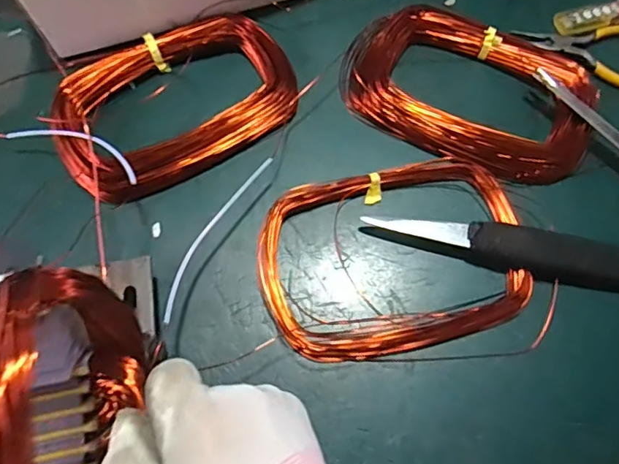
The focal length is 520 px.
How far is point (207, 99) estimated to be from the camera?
1.377ft

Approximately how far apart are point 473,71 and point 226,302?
26.7 cm

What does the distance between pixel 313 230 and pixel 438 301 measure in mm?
98

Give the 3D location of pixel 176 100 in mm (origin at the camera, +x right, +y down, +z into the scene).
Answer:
(-106, -106, 416)

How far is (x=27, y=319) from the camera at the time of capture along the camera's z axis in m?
0.166

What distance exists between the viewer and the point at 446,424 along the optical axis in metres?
0.329

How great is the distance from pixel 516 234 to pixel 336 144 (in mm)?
149

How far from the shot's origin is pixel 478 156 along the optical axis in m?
0.379

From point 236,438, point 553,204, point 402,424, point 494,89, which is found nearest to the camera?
point 236,438

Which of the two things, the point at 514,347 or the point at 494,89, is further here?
the point at 494,89

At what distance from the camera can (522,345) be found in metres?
0.335

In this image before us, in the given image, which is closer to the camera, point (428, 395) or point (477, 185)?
point (428, 395)

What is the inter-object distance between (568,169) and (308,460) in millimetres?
275

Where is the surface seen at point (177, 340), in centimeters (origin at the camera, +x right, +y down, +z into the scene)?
(-8.4, 6.9, 34.4)

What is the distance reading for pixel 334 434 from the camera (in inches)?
12.86

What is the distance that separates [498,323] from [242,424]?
0.190 metres

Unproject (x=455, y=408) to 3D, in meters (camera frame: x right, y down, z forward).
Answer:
(0.093, 0.111, 0.331)

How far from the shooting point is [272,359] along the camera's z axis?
339 mm

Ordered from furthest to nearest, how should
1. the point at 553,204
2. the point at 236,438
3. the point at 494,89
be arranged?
1. the point at 494,89
2. the point at 553,204
3. the point at 236,438

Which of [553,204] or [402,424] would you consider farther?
[553,204]

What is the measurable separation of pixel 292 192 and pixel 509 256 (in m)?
0.152

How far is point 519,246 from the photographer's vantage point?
0.338 meters

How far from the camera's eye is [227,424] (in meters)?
0.228
